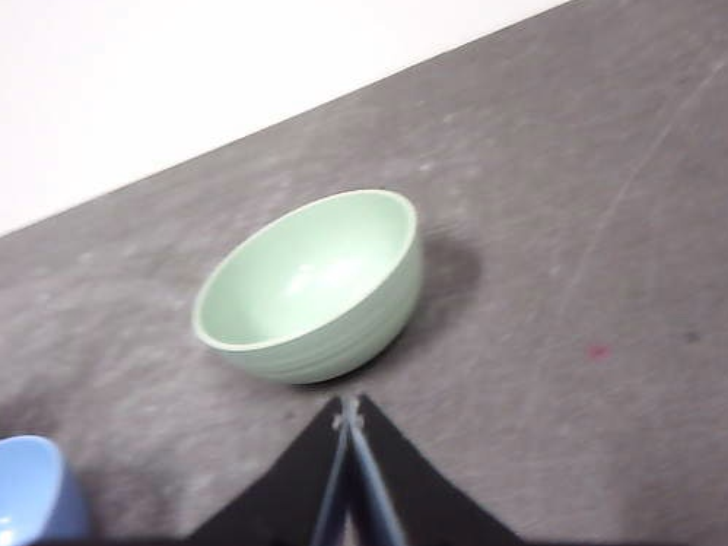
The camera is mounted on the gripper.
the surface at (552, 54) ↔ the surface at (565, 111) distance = 12.1 cm
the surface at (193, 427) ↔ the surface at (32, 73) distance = 60.3 cm
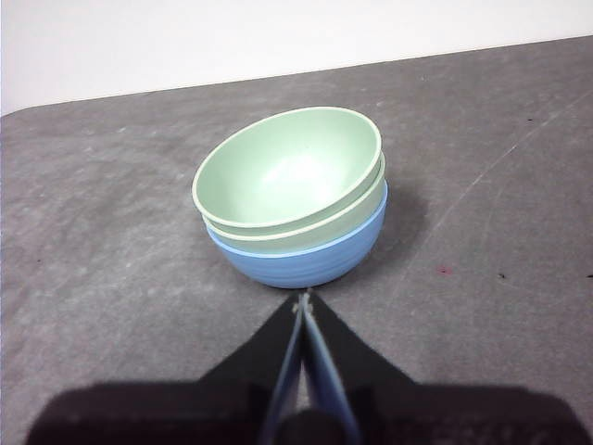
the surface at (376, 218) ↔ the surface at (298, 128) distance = 11.4 cm
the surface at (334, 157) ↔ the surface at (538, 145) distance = 20.9 cm
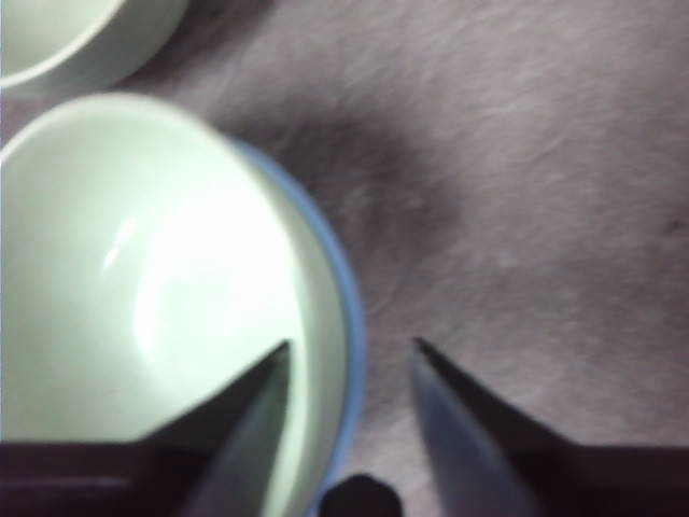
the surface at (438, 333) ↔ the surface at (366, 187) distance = 6.1 cm
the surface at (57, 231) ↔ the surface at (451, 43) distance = 15.9 cm
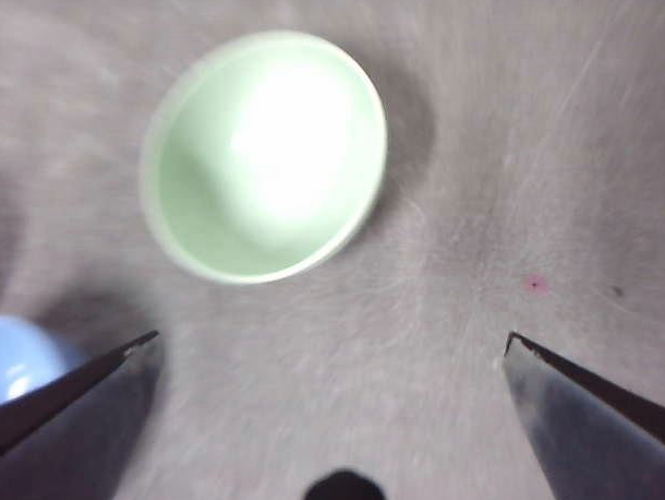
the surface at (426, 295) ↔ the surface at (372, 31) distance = 17.4 cm
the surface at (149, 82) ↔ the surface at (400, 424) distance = 29.4 cm
